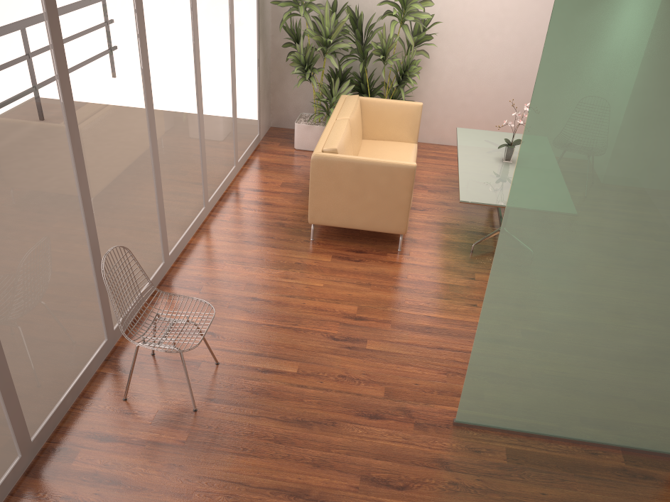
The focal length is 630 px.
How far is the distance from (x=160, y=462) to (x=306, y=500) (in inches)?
32.8

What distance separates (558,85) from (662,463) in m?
2.29

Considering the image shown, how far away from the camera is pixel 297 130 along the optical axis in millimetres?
7429

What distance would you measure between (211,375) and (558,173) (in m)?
2.39

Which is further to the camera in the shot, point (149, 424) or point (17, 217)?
point (149, 424)

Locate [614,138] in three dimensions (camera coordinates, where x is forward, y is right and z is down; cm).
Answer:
(279, 121, -48)

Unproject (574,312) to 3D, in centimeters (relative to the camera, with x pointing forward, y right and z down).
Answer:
(323, 123, 32)

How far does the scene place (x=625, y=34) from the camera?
2601mm

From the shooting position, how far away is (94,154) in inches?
144

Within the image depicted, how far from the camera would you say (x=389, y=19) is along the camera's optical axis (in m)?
7.39

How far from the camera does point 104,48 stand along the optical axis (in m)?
3.67

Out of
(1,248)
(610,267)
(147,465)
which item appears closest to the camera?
(1,248)

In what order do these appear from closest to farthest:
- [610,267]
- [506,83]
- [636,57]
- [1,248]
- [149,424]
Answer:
[636,57] < [1,248] < [610,267] < [149,424] < [506,83]

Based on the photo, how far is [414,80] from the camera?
23.1 feet

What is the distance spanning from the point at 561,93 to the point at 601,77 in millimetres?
160

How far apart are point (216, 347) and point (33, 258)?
1436 mm

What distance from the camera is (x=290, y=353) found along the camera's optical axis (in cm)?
421

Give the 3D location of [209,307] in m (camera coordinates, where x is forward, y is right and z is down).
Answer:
(4.62, -0.93, 0.42)

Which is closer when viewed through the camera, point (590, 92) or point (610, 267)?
point (590, 92)

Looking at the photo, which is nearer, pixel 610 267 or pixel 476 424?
pixel 610 267

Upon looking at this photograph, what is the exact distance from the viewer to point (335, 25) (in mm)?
7212

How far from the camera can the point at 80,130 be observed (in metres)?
3.48

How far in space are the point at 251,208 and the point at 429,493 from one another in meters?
3.58
